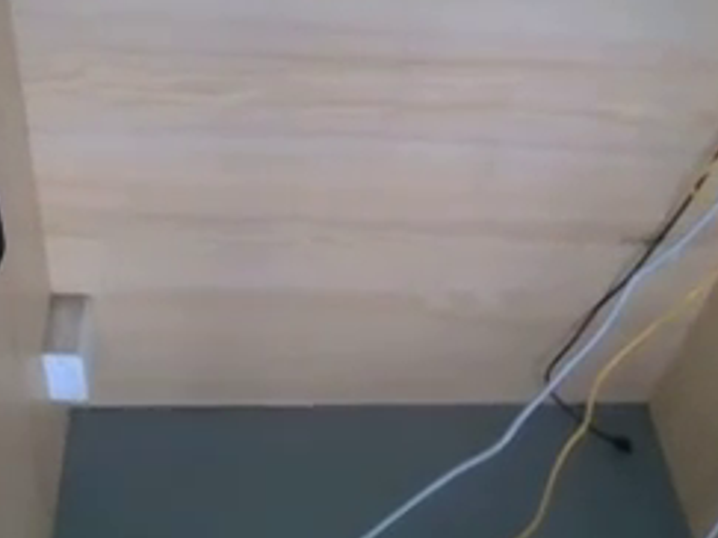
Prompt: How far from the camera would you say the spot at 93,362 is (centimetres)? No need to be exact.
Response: Roughly 109 centimetres.

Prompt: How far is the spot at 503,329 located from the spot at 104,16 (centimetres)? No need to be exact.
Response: Approximately 59 centimetres.

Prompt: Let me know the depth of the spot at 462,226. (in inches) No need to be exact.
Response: About 39 inches.

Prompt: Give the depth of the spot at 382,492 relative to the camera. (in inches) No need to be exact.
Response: Somewhere near 44 inches.

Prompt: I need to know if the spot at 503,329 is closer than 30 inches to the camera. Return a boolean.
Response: false

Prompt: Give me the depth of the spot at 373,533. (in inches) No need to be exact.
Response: It's roughly 43 inches from the lens.

